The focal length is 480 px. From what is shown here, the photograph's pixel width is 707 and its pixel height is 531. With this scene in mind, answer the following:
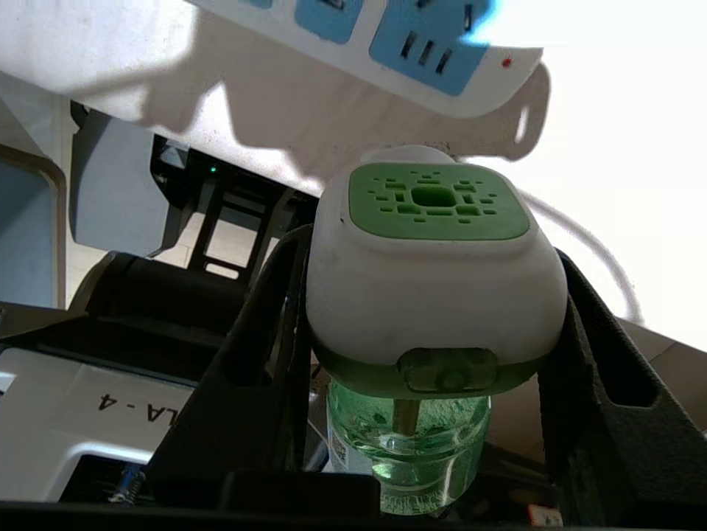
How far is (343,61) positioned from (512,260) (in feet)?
0.43

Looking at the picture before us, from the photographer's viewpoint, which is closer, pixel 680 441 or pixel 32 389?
pixel 680 441

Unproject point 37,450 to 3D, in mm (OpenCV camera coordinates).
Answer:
(-175, 102, 271)

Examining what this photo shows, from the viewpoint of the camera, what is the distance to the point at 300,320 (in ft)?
0.34

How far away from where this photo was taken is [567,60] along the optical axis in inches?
7.59

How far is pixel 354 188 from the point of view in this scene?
0.342ft

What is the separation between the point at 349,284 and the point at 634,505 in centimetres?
5.7

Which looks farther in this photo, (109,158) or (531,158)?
(109,158)

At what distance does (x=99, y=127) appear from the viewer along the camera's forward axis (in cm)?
71.9

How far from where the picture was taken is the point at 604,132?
21.2 centimetres

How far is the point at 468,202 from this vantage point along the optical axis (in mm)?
104

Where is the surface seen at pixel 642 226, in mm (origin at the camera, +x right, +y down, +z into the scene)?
(154, -21, 244)

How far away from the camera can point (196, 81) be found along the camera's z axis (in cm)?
20.8

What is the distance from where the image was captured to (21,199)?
1.01 meters

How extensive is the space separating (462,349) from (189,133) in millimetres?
184

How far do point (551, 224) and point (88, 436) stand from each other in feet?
0.95

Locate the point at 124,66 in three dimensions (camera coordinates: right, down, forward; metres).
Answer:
(-0.097, -0.084, 0.206)

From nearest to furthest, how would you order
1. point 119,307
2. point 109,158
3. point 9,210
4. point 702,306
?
point 702,306, point 119,307, point 109,158, point 9,210

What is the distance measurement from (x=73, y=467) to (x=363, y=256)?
273 mm

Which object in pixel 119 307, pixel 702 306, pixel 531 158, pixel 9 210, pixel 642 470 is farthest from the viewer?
pixel 9 210

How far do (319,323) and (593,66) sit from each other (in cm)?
17.5

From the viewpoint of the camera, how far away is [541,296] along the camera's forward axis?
90mm

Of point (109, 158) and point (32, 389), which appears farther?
point (109, 158)
